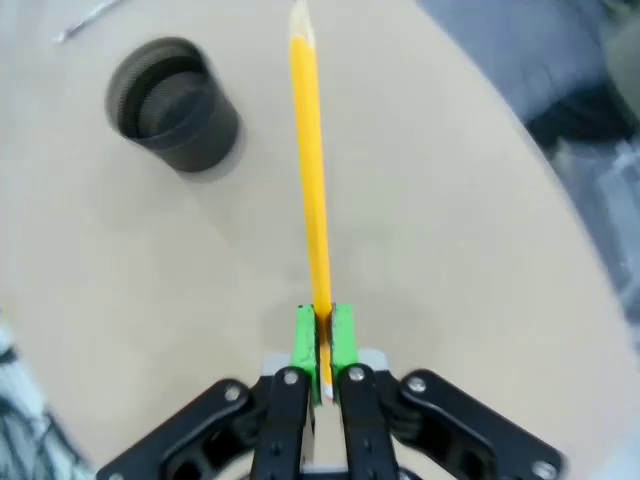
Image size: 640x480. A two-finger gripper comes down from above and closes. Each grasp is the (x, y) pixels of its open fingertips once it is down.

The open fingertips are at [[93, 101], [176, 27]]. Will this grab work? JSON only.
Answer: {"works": false, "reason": "slips"}

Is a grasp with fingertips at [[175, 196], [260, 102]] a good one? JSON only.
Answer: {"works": false, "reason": "slips"}

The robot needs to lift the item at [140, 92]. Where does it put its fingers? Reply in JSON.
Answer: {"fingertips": [[126, 145], [214, 63]]}

